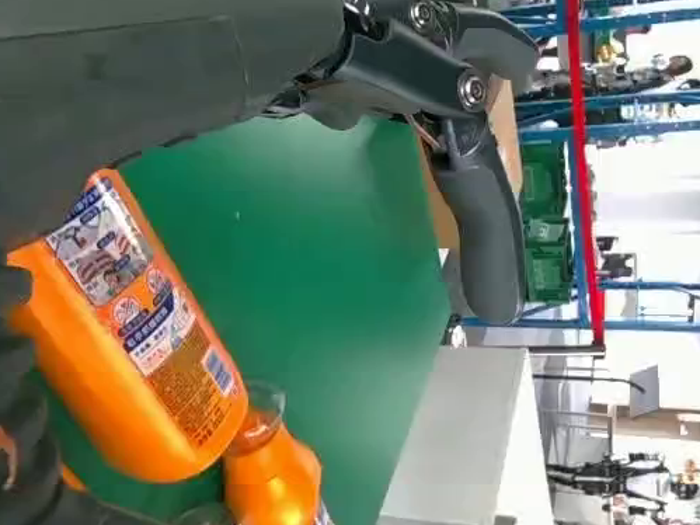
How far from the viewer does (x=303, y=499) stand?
0.454 m

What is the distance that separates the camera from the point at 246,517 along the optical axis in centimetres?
43.9

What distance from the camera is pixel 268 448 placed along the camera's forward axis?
0.450 m

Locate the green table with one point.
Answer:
[312,251]

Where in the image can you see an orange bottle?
(132, 336)

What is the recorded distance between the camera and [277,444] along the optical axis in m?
0.456
